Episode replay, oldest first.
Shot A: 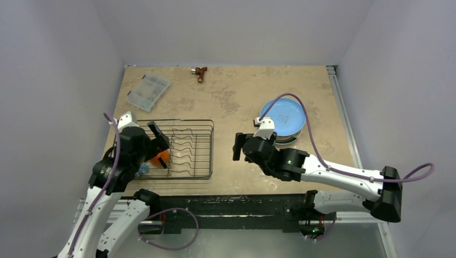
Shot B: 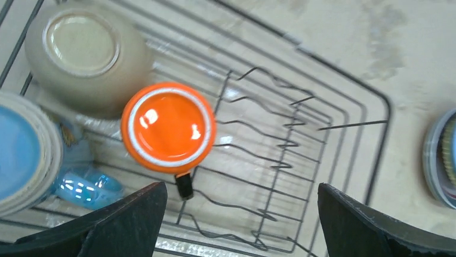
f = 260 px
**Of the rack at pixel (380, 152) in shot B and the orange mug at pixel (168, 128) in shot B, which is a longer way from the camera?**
the rack

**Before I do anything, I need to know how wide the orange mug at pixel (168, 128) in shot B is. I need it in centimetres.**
8.1 cm

